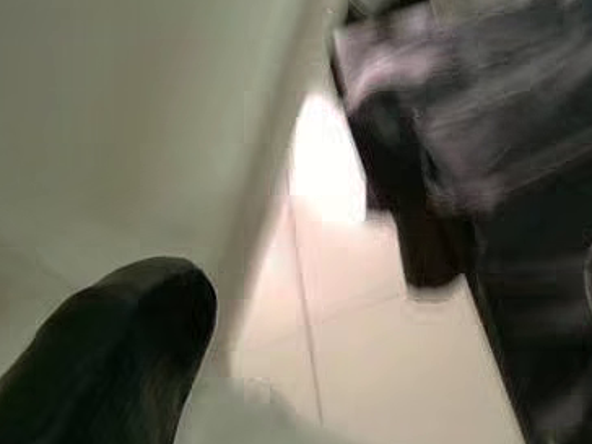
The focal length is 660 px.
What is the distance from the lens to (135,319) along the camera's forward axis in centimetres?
7.6

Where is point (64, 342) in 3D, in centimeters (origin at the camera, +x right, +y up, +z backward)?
(-2.4, -1.2, -7.1)

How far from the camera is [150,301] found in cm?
8.1

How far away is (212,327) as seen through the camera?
0.107 metres

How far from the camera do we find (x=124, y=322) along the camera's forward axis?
74 mm

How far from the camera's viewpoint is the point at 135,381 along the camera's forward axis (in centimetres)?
7.5

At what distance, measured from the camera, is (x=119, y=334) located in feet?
0.239

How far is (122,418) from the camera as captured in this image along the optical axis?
0.072 m

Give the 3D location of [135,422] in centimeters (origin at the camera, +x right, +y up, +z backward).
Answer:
(-1.8, -2.2, -7.5)

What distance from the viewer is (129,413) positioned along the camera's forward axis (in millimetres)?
74

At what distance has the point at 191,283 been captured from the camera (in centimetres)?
9.6

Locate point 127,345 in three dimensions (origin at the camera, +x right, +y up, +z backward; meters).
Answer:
(-0.018, -0.014, -0.074)
